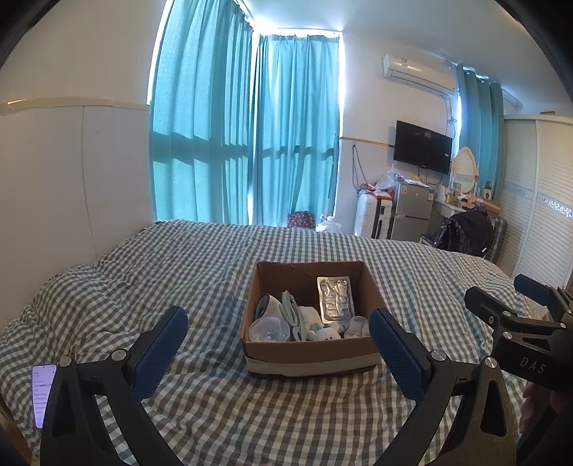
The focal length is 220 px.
What's the 3D distance the spot at pixel (279,131) to the spot at pixel (234,257) (centimeters)? No need to be exact. Write numbers in words.
Two hundred centimetres.
Which is closer to where the photo was taken from, the spot at pixel (123,156) or the spot at pixel (296,222)?
The spot at pixel (123,156).
In this picture, how far from the camera is the spot at pixel (234,257) (centimeters)? No need to be exact. Write numbers in words.
Sixty-two centimetres.
